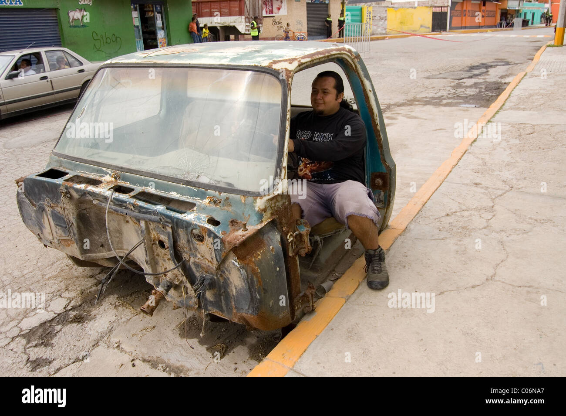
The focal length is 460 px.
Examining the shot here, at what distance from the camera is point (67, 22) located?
52.6 ft

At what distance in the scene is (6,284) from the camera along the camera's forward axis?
12.3 ft

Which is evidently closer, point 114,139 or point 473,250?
point 114,139

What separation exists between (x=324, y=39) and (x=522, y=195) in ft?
93.9

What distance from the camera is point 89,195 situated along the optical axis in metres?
2.80

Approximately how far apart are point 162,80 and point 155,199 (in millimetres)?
915

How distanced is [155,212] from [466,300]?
2134 mm

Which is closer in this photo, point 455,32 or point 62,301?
point 62,301

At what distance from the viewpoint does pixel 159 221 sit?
99.6 inches

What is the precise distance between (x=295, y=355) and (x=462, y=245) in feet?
6.48

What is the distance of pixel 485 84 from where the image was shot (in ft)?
40.1

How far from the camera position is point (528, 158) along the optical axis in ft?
19.5

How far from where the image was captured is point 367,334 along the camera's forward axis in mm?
2857

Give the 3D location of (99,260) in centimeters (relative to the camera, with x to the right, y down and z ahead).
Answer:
(-126, 36, 316)

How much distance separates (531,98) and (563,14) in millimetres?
14494

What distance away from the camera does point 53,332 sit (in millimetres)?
3197

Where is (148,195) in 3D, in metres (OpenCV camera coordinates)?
(-0.81, -0.07, 2.78)

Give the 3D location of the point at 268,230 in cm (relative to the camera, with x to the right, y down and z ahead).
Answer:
(-8, 12, 251)

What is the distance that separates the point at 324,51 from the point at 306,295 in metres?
1.61

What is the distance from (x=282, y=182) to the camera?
8.44 ft
